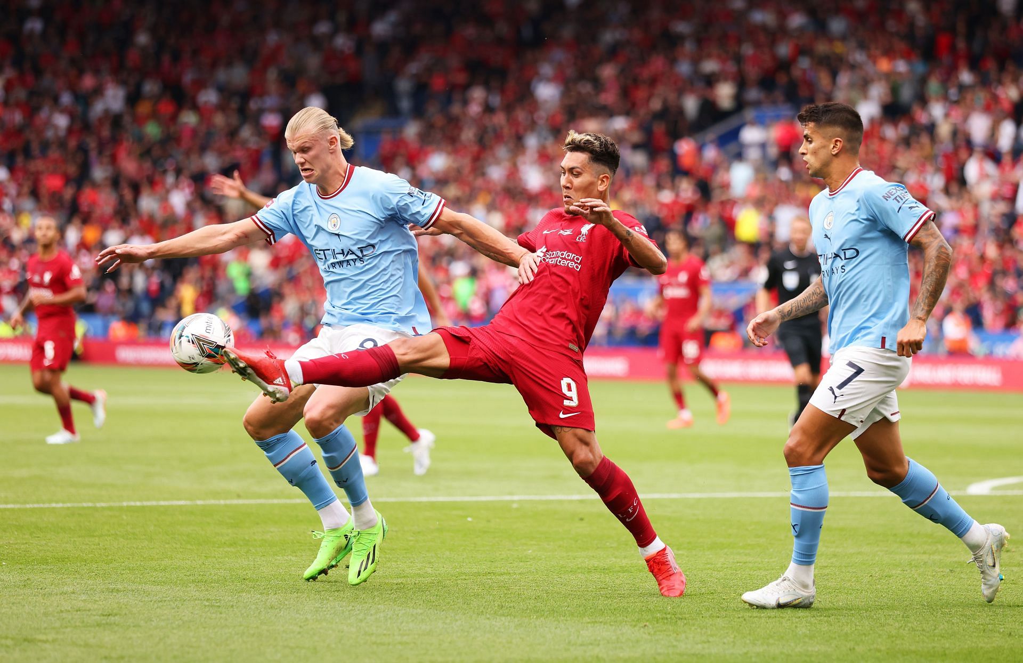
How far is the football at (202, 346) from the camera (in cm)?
1150.0
